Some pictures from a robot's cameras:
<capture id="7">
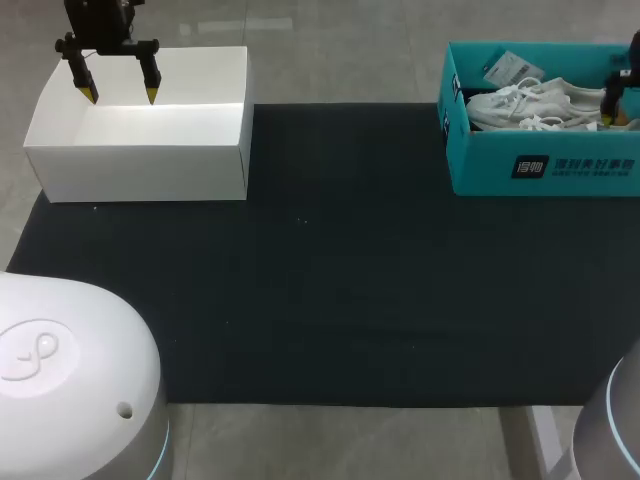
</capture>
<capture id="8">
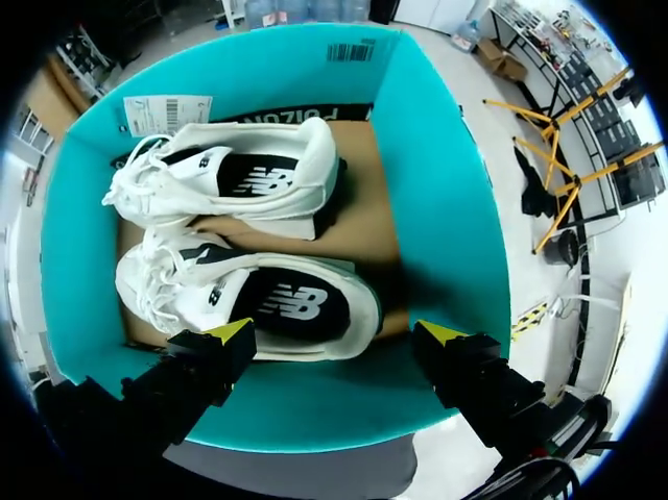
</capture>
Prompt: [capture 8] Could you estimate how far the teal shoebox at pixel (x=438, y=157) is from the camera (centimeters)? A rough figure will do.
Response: Around 14 cm.

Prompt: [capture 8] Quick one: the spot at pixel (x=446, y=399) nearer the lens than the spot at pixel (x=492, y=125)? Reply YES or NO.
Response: YES.

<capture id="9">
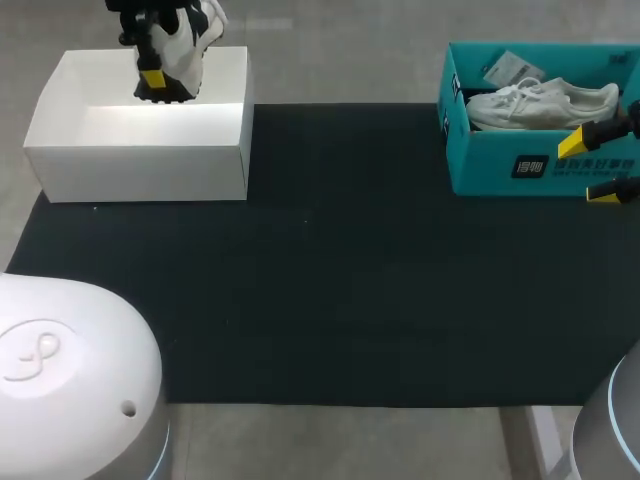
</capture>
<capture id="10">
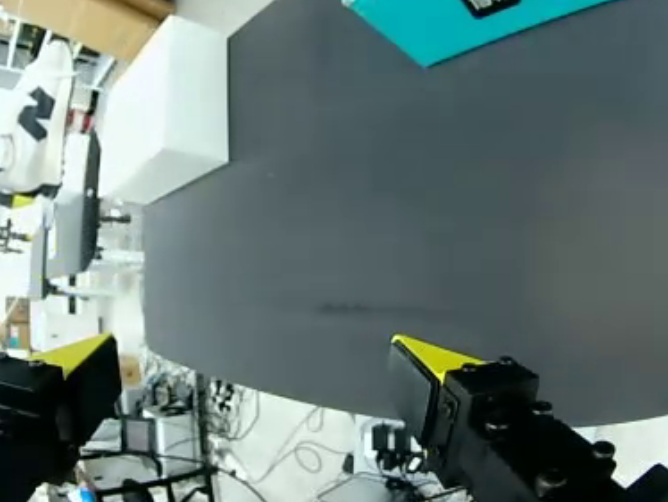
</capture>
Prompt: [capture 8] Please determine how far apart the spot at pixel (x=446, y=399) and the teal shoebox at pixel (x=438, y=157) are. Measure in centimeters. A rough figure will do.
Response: Around 15 cm.

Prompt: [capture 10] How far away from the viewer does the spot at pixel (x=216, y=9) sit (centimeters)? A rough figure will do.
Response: Around 226 cm.

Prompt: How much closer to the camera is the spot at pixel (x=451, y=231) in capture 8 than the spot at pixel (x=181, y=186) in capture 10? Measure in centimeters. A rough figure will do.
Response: 63 cm.

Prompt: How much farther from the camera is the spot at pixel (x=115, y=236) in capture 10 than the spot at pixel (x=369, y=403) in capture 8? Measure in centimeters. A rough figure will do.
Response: 206 cm.

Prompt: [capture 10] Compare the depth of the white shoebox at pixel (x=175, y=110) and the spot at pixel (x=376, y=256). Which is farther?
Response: The white shoebox at pixel (x=175, y=110).

